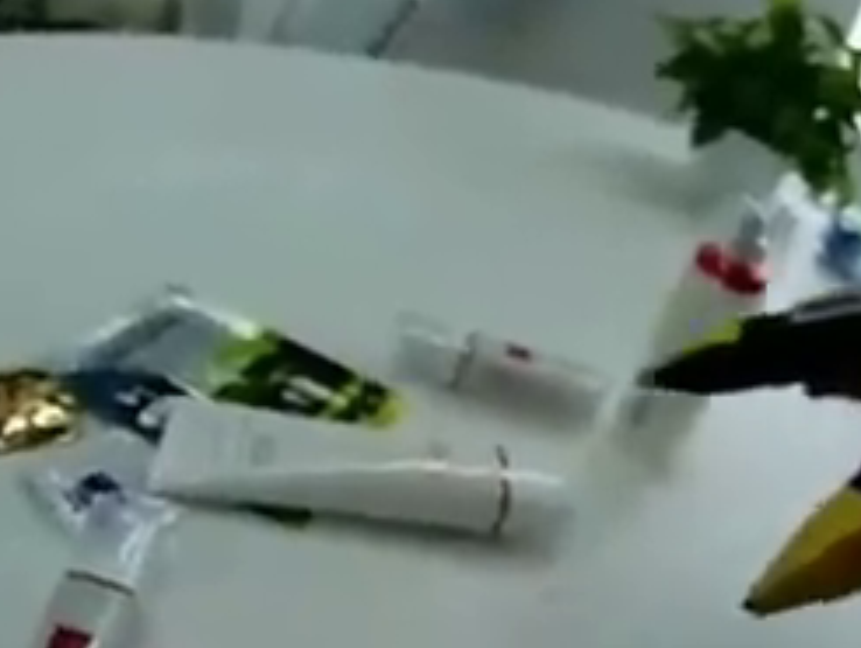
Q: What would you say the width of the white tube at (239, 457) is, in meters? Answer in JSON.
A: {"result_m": 0.040}
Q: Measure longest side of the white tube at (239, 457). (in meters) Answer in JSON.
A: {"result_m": 0.187}
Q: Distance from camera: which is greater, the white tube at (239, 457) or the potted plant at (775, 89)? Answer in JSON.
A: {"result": "potted plant"}
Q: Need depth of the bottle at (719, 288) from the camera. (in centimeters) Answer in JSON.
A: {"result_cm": 37.0}
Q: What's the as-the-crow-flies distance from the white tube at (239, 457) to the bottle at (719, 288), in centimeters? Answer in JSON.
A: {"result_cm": 25.5}
